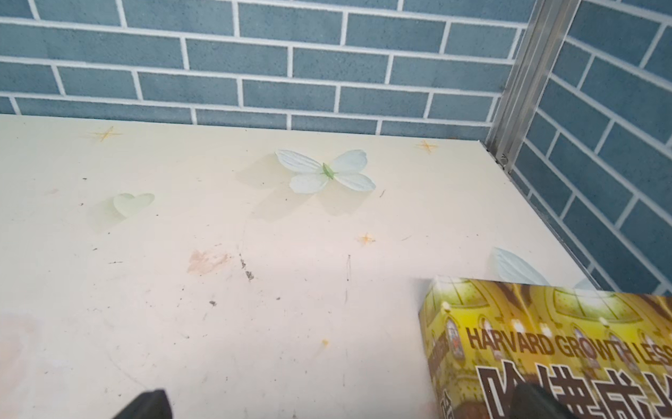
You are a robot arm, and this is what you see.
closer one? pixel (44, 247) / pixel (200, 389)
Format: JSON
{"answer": "pixel (200, 389)"}
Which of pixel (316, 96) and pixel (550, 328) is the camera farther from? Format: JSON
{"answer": "pixel (316, 96)"}
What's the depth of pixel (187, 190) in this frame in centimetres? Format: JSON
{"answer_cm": 34.4}
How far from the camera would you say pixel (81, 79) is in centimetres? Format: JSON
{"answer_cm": 43.4}
